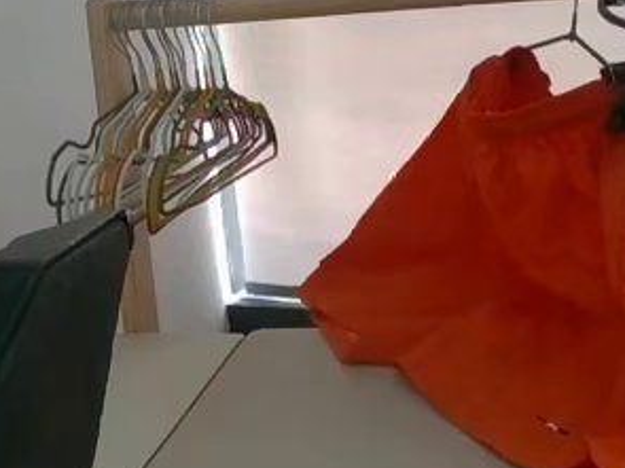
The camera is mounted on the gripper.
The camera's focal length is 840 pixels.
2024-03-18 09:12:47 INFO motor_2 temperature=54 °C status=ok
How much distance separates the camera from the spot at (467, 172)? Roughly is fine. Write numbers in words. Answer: seventy centimetres
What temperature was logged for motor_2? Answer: 54 °C
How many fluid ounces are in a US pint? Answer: There are 16 US fluid ounces in a US pint.
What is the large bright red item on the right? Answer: It is a piece of red fabric, probably a garment, on a hanger.
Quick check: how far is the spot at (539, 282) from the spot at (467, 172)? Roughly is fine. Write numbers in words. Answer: eleven centimetres
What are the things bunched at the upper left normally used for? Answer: They are used for hanging up clothes.
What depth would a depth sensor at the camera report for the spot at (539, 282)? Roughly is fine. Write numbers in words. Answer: sixty-five centimetres
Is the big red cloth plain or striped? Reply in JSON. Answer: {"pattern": "plain"}
